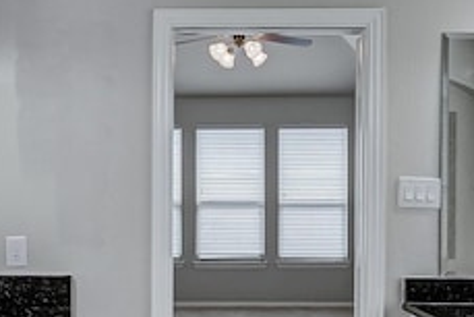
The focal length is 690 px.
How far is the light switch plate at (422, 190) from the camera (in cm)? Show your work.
Edges: (396, 192), (441, 192)
Real span ≈ 18.2 cm
Span in pixels = 441 - 396 = 45 px
Distance = focal length * real span / span in pixels = 690 * 18.2 / 45 = 279.1 cm
